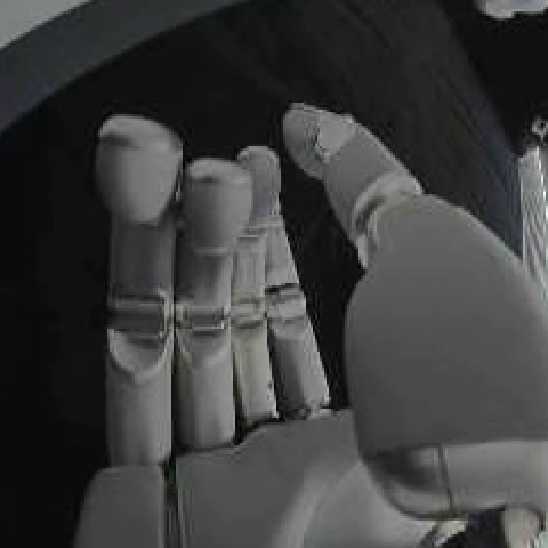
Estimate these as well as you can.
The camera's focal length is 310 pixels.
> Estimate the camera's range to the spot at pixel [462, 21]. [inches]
approx. 70.4in
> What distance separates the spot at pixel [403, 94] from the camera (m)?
approx. 1.203m
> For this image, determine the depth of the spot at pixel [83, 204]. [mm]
approx. 500mm
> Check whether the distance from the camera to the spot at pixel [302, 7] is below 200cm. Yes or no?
yes
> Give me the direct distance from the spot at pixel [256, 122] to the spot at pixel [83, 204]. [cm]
approx. 46.3cm
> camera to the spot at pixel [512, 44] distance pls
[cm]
approx. 168.5cm
